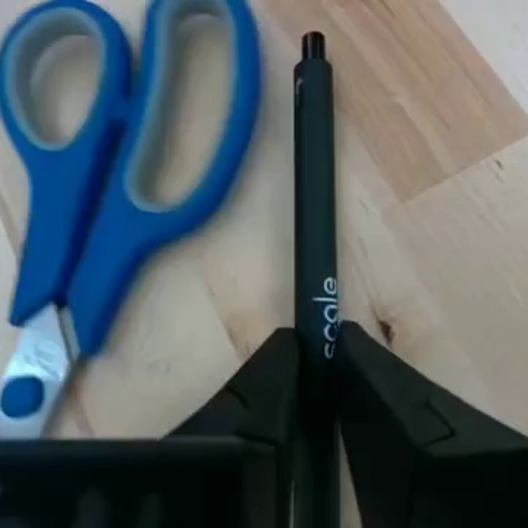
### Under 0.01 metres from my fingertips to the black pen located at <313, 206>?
no

